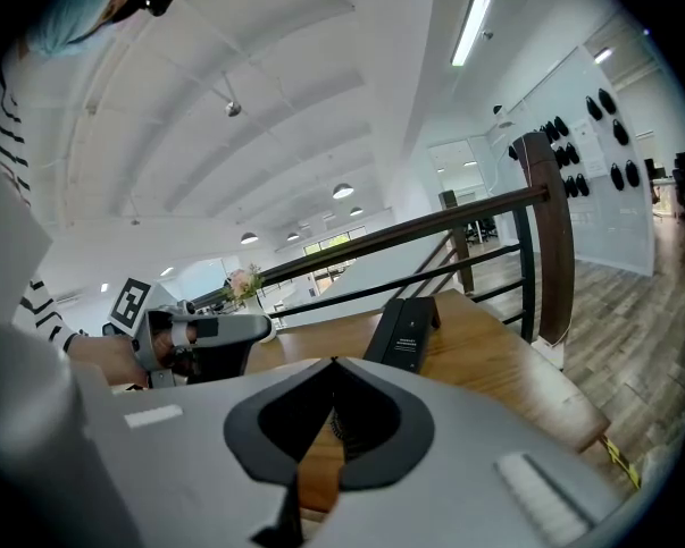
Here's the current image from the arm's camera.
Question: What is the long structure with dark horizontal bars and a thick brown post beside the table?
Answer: A railing

Question: Who's closer to the camera, the spot at [404, 330] or the spot at [402, 129]? Tell me briefly.
Answer: Looks like the spot at [404, 330].

Question: The spot at [428, 136] nearer to the lens than the spot at [252, 318]?
Answer: no

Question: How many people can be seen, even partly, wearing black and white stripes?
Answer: There is one person in black and white stripes.

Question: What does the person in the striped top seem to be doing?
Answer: Operating a hand-held gripper

Question: I need to know: is the spot at [203, 190] nearer the camera than the spot at [305, 177] is?
Answer: yes

